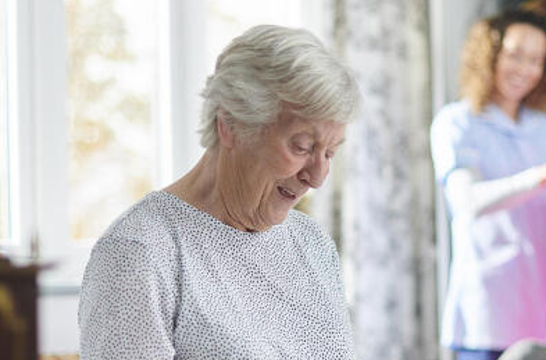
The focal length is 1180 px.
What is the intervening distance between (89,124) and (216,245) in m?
2.19

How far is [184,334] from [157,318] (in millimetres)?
57

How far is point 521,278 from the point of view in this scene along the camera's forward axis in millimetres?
3554

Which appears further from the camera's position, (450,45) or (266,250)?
(450,45)

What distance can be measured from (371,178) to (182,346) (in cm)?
269

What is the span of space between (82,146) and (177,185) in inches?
81.5

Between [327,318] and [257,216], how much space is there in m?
0.17

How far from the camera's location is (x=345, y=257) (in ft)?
13.2

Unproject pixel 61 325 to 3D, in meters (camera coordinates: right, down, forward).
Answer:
(-0.61, 0.43, 3.46)

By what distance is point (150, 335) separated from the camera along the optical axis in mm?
1414

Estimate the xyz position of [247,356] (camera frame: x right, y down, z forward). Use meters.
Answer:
(-0.03, 0.22, 1.50)

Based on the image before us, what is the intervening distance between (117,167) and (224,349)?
91.7 inches

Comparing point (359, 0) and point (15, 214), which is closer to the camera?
point (15, 214)

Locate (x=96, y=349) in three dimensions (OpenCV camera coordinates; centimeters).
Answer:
(-21, 20, 141)

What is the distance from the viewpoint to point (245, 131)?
64.8 inches

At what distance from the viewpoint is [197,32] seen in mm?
3865

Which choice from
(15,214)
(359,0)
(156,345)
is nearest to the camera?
(156,345)

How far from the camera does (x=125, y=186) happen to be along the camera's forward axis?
12.4 ft

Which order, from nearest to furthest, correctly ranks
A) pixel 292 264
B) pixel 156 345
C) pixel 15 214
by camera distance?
1. pixel 156 345
2. pixel 292 264
3. pixel 15 214

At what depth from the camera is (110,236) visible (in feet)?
4.90

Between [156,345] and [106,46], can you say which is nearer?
[156,345]

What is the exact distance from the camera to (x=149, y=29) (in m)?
3.86

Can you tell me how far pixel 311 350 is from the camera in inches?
62.9
